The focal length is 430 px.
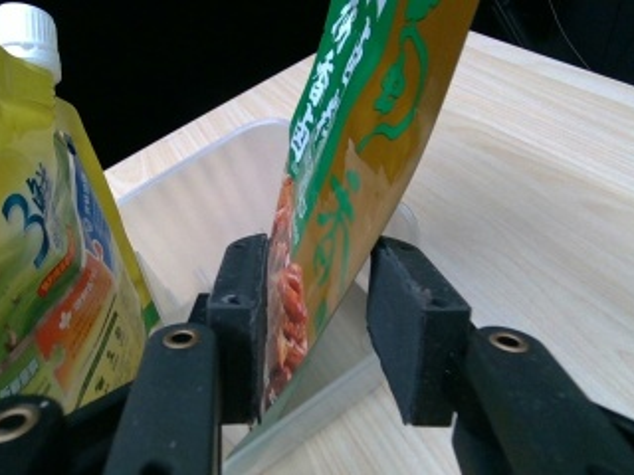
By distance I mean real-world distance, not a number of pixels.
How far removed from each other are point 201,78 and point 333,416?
76.6cm

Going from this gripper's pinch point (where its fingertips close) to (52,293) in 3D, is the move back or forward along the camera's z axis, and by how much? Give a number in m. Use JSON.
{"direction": "forward", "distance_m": 0.028}

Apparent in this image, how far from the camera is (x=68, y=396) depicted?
15.0 cm

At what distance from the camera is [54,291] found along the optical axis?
0.464 ft

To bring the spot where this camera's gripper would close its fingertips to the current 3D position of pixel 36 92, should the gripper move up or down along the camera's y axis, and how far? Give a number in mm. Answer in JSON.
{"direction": "up", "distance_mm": 57}

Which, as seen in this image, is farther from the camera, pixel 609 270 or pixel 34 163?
pixel 609 270

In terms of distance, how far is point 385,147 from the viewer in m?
0.080

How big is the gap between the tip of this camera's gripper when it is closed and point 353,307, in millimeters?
160

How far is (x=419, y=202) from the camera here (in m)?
0.311

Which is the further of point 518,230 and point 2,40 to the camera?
point 518,230

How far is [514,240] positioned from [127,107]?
743mm

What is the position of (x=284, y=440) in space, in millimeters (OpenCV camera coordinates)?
(-15, 94, 199)

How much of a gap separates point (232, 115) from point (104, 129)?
47.8 cm

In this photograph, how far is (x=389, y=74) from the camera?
75 mm

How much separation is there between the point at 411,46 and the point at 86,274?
0.484 feet

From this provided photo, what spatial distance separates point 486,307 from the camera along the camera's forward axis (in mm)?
250

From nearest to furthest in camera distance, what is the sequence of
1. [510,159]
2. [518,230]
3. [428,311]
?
[428,311], [518,230], [510,159]

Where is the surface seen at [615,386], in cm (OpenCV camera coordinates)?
(13.7, 6.9, 21.2)

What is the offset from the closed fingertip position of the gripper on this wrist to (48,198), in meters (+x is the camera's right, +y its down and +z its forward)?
(-0.089, -0.020, 0.025)

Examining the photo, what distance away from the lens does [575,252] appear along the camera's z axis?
26.1 cm

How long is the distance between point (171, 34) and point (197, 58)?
0.063 m

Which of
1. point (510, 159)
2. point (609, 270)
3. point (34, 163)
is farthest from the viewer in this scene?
point (510, 159)

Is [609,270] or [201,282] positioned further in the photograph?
[201,282]

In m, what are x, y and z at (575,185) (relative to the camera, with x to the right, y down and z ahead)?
(0.165, -0.034, 0.292)

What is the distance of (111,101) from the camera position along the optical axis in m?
0.767

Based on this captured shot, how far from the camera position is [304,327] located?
9.0cm

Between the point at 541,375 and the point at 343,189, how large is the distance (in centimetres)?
4.4
